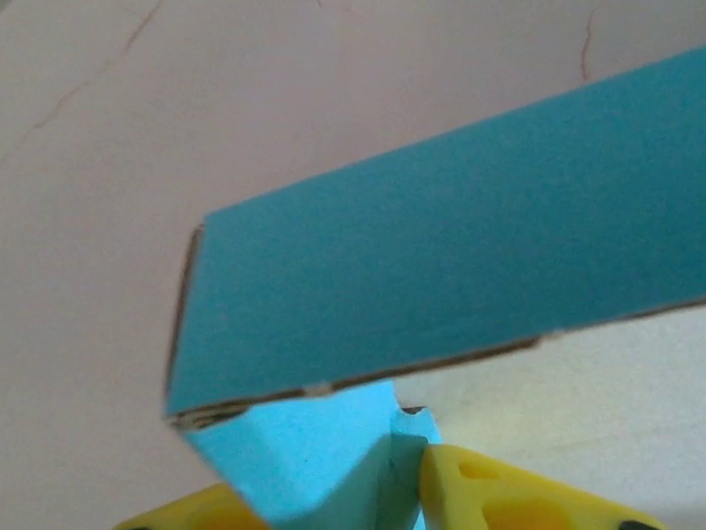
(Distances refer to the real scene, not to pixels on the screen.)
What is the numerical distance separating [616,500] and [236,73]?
0.623ft

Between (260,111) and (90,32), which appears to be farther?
(90,32)

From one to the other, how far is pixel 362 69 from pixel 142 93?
0.088 m

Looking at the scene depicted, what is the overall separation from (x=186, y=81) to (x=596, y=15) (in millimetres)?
152

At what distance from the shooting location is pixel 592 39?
0.569ft

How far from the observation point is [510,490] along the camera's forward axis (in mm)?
70

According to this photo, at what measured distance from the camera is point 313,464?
0.061 m

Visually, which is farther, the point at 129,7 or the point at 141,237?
the point at 129,7

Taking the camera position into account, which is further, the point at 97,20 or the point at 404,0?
the point at 97,20

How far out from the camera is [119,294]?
0.607 feet

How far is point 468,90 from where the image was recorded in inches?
7.01

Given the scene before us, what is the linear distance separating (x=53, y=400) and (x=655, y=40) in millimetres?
235

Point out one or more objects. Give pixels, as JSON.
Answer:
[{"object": "long blue panel", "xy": [482, 255]}]

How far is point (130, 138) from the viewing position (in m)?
0.204

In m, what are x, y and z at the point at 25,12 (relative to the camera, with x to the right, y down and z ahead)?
(-0.144, -0.111, 0.237)

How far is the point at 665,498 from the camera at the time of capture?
13.1 cm

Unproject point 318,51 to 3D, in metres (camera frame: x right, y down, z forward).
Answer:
(-0.013, -0.080, 0.196)

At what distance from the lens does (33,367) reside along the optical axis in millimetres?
184
